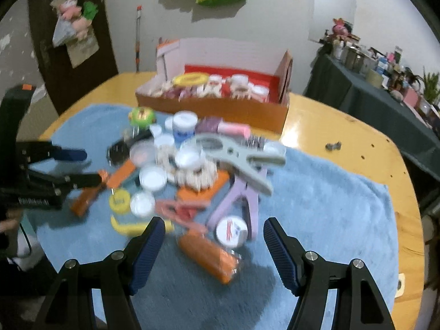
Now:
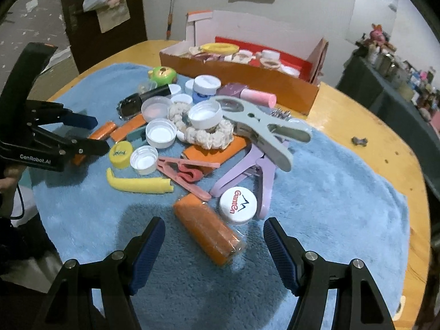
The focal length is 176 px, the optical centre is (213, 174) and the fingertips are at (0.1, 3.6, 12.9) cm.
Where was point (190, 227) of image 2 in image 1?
[195, 258]
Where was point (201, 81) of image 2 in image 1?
[179, 120]
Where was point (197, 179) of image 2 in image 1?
[193, 216]
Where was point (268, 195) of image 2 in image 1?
[256, 219]
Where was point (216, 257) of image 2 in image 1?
[222, 278]
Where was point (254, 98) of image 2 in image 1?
[230, 131]
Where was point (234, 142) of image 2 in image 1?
[219, 178]
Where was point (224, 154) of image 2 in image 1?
[212, 191]
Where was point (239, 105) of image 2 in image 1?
[218, 142]
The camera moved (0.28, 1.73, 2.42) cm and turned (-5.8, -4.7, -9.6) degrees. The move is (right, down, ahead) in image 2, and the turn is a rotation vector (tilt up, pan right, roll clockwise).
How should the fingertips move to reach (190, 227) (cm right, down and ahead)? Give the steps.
Same point in image 1: (195, 258)
Lens distortion: small
Corrected for the turn = (195, 258) rotated by (5.8, 4.7, 9.6) degrees = (198, 234)
Parallax in x = 198 - 190 = 8 px, too small to triangulate
Depth by eye ≈ 12.9 cm
Right of the camera = (x - centre x) * depth / focal length = (190 - 213) * 12.9 / 176 = -1.7 cm
Down from the camera = (y - centre y) * depth / focal length = (227 - 174) * 12.9 / 176 = 3.9 cm
Offset = (right, down, depth) - fingertips = (-1.7, 3.9, 12.9) - (0.1, 3.6, 12.9) = (-1.8, 0.3, 0.0) cm
Between the fingers? yes
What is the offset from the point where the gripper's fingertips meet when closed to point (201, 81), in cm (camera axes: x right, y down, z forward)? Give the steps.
Same point in image 1: (179, 120)
Lens distortion: too large to triangulate
Depth by eye ≈ 21.8 cm
Right of the camera ≈ -1.6 cm
Down from the camera ≈ -12.9 cm
Offset = (right, down, depth) - fingertips = (-1.6, -12.9, 21.8) - (0.1, 3.6, 12.9) = (-1.7, -16.5, 8.9) cm
Between the fingers? no
